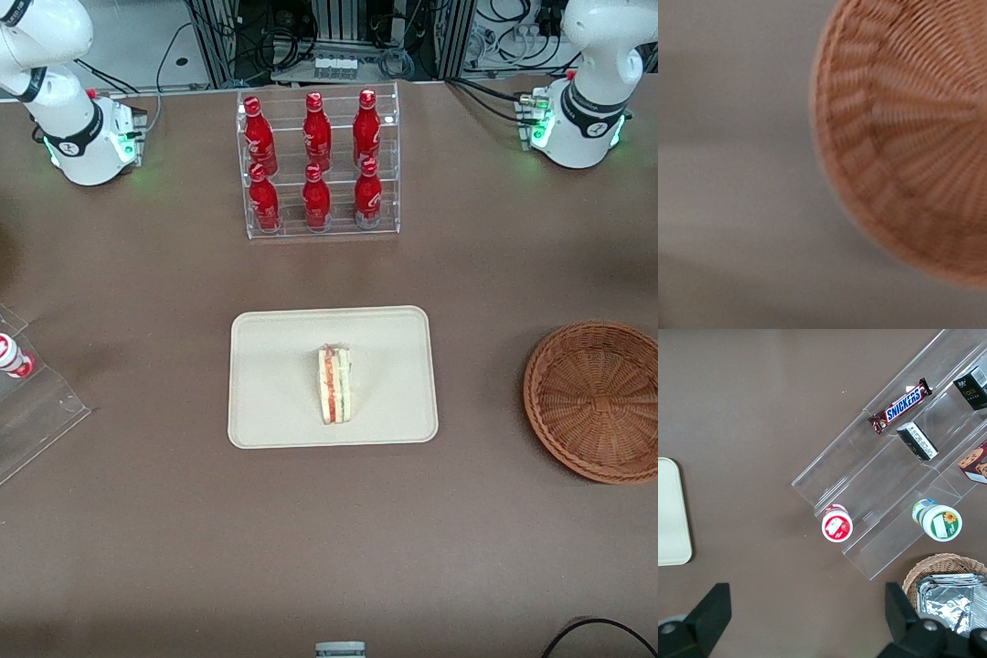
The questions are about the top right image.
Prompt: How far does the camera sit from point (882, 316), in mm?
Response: 579 millimeters

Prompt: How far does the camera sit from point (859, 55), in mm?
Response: 494 millimeters

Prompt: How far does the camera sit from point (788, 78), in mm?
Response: 547 millimeters

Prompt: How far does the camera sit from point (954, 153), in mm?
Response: 508 millimeters

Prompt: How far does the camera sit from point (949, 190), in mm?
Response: 516 millimeters

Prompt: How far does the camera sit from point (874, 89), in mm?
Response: 513 millimeters

